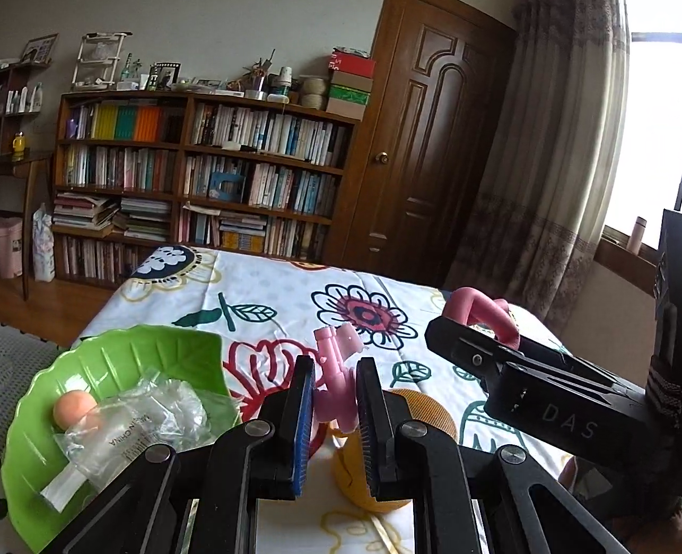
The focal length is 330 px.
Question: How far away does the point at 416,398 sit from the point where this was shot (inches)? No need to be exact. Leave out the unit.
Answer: 8

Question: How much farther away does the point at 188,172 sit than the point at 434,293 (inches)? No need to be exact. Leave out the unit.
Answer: 33

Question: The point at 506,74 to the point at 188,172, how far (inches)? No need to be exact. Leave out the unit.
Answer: 76

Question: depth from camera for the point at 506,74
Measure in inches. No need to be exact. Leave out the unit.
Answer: 61

